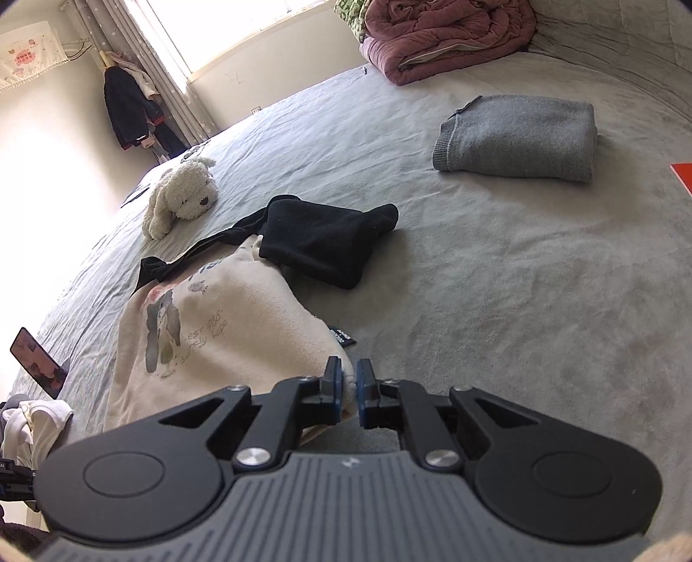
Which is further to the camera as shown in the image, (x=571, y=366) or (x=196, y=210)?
(x=196, y=210)

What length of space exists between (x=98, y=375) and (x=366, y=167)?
554 mm

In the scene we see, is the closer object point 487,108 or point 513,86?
point 487,108

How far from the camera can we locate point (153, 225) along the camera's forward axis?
652mm

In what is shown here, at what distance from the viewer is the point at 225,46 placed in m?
1.910

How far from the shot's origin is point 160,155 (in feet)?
7.449

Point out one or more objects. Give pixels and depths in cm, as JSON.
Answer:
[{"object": "black garment", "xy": [320, 241], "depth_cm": 31.5}, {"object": "white plush dog", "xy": [181, 194], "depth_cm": 61.4}, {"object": "folded grey sweater", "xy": [519, 138], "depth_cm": 28.6}, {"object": "rolled pink quilt", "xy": [445, 34], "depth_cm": 64.2}]

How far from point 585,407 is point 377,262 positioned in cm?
22.4

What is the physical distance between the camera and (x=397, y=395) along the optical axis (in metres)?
0.093

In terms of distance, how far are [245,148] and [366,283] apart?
30.95 inches

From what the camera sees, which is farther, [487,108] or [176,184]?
[176,184]

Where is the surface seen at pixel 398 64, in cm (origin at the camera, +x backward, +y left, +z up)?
(-71.2, -13.6, 60.2)

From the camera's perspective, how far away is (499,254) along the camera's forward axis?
0.258 meters

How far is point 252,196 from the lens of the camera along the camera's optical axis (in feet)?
1.876

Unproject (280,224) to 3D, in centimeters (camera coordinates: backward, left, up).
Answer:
(-35.7, 7.6, 7.1)

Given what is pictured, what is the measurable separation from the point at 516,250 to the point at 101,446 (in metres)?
0.293

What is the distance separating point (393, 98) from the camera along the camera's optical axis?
66.7 centimetres

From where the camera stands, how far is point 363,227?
0.301 metres
